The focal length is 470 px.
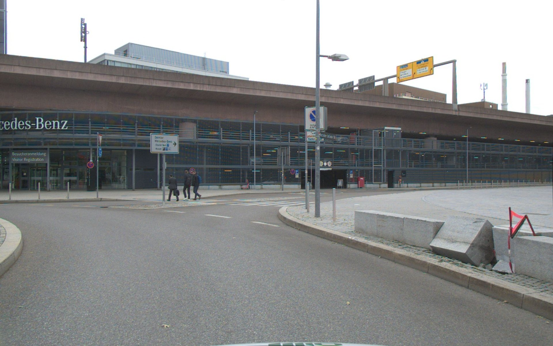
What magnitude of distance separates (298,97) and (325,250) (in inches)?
1877

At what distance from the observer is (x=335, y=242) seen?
1087 centimetres

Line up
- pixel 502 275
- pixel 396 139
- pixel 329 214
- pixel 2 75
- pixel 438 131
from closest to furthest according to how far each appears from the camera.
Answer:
pixel 502 275 < pixel 329 214 < pixel 2 75 < pixel 396 139 < pixel 438 131

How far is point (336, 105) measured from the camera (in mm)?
61008

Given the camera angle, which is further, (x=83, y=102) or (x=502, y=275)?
(x=83, y=102)

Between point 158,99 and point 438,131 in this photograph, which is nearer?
point 158,99

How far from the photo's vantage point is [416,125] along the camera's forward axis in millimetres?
72072

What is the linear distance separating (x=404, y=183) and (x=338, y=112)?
12918 millimetres

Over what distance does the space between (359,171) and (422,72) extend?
2573 cm

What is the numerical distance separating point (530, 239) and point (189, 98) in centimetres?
5015

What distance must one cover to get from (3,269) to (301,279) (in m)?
4.28

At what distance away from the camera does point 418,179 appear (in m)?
64.7

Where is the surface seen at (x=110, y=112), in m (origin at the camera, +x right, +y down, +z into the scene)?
(-16.35, -5.25, 44.53)

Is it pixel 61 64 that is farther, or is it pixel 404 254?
pixel 61 64

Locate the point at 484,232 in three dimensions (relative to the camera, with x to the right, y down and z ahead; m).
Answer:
(3.41, 1.00, 7.80)

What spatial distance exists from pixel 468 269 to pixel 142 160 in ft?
152

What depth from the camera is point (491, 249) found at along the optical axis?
25.7 feet

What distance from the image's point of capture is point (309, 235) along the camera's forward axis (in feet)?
39.2

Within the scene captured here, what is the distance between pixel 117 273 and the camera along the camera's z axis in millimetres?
7114

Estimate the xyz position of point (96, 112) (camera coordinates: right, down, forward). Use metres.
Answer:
(-17.56, -5.20, 44.17)

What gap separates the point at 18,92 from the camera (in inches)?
1797

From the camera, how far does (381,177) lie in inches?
2457

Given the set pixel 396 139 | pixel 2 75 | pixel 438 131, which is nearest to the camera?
pixel 2 75
